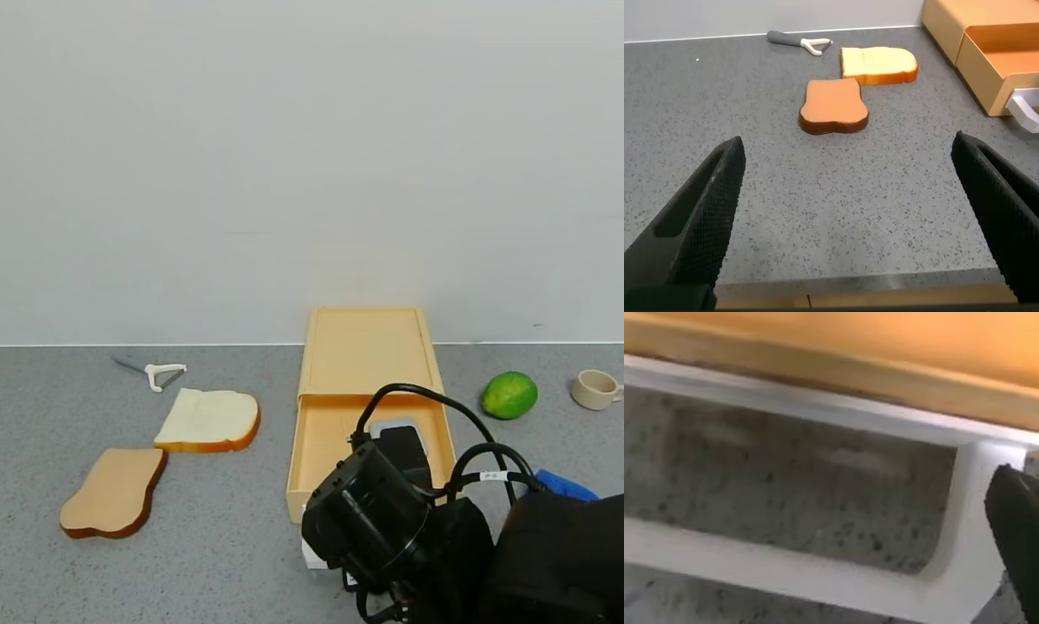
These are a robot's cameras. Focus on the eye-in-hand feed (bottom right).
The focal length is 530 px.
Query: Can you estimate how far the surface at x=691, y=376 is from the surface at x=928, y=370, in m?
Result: Approximately 0.061 m.
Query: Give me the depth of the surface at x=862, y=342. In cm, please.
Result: Maybe 17.2 cm.
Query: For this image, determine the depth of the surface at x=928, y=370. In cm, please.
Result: Its depth is about 12.2 cm.
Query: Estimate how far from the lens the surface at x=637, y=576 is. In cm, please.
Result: I'd say 17.8 cm.
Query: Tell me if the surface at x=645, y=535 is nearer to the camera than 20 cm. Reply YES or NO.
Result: YES
